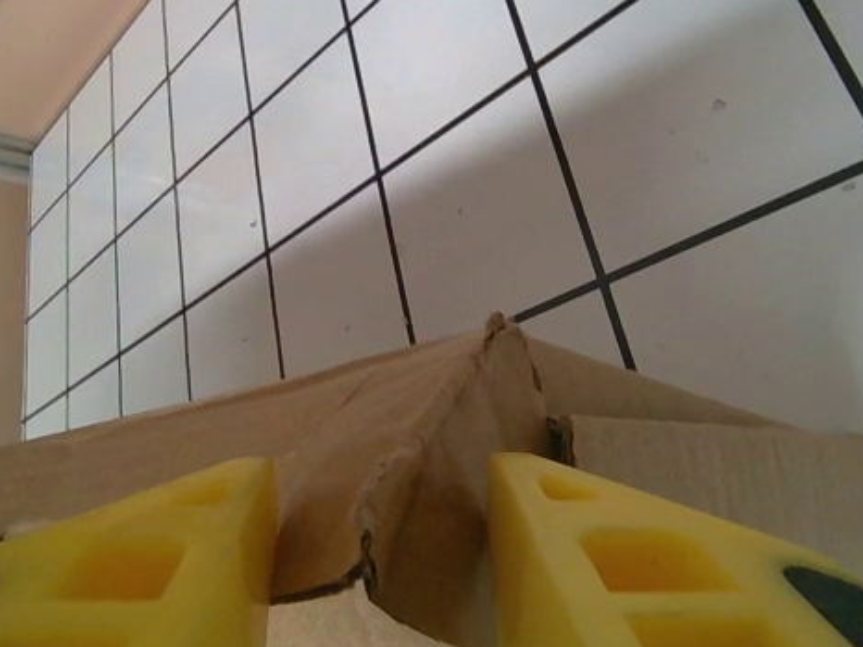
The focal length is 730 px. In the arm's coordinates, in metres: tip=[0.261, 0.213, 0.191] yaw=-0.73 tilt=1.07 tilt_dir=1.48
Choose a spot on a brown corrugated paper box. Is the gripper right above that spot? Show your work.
Brown corrugated paper box: pixel (382, 442)
Where the gripper would land: (384, 498)
Gap right in the image ≈ 0.000 m
Gap up in the image ≈ 0.007 m
Image right, in the arm's axes = (cos(yaw), sin(yaw)) = (cos(-0.73), sin(-0.73)) = (0.745, -0.667)
Image up, in the arm's axes = (-sin(yaw), cos(yaw)) = (0.667, 0.745)
Move = gap right · image right + gap up · image up = 0.000 · (0.745, -0.667) + 0.007 · (0.667, 0.745) = (0.005, 0.005) m
New position = tip + move = (0.261, 0.213) + (0.005, 0.005) = (0.266, 0.218) m
Length of the move = √(0.005² + 0.005²) = 0.007 m
Lined up (within 0.02 m)? 0.007 < 0.02, so yes
